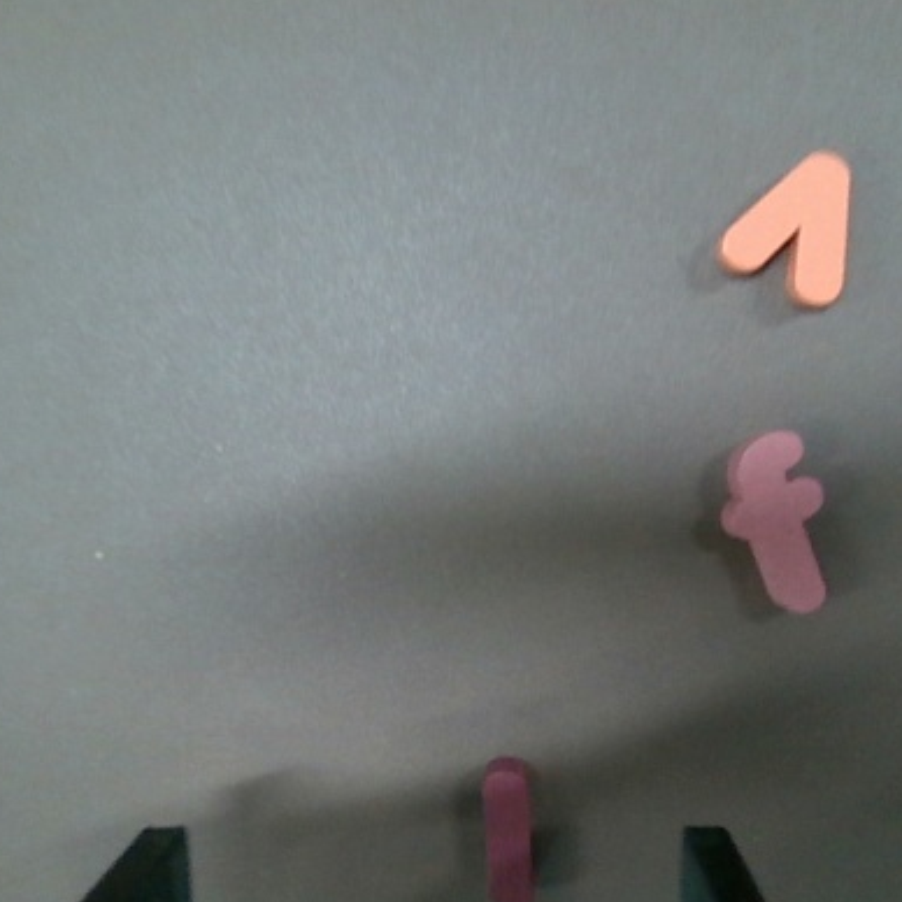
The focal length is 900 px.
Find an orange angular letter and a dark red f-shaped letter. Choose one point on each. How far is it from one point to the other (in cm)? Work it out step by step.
Orange angular letter: pixel (791, 224), depth ~ 15.6 cm
Dark red f-shaped letter: pixel (772, 517), depth ~ 16.1 cm
Offset in the image plane ~ 5.1 cm
Depth offset = 16.1 - 15.6 = 0.5 cm
Total distance = sqrt(offset in the image plane**2 + depth offset**2) = sqrt(5.1**2 + 0.5**2) = 5.1 cm
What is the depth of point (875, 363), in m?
0.164
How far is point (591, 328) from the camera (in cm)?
16.5
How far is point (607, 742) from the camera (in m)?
0.173
